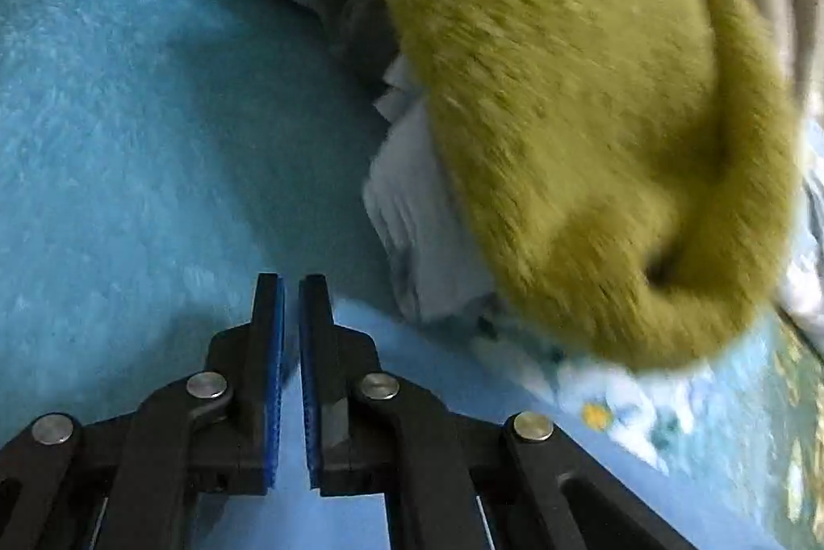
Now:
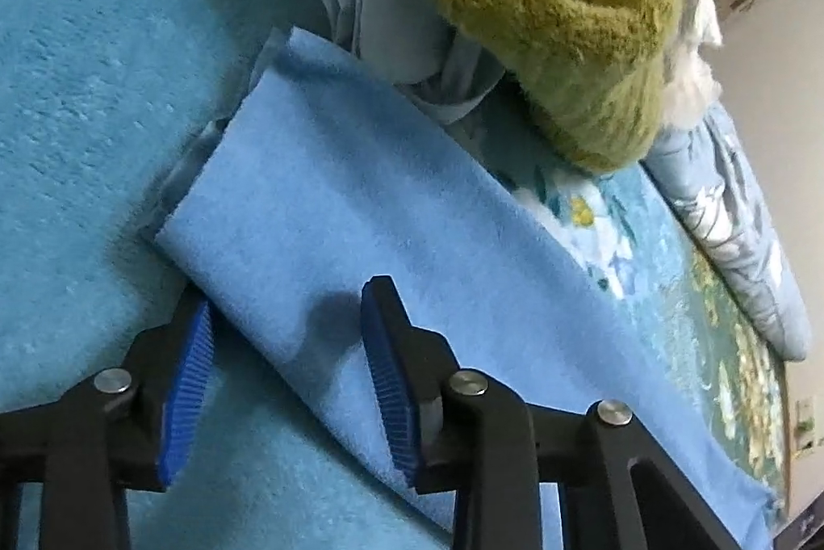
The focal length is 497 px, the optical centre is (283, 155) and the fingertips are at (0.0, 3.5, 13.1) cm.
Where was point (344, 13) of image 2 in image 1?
[399, 253]
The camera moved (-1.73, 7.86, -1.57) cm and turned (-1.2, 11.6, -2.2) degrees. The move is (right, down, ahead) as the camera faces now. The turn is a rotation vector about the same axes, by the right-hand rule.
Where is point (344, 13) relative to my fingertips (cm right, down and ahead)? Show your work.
In image 1: (399, 253)
Lens distortion: small
Corrected for the turn = (399, 253) rotated by (1.2, -11.6, 2.2) degrees = (293, 242)
Shift in y = 242 - 13 = 229 px
Pixels from centre = 242 - 155 = 87 px
Depth = (focal length * move down - pixels from centre * move ahead) / shift = (497 * 7.86 - 87 * (-1.57)) / 229 = (3906.42 - (-136.59)) / 229 = 4043.01 / 229 = 17.7 cm
Right of the camera ≈ 2.3 cm
Down from the camera ≈ -5.2 cm
Offset = (right, down, depth) - fingertips = (2.3, -5.2, 17.7) - (0.0, 3.5, 13.1) = (2.3, -8.7, 4.6) cm
Between the fingers? no
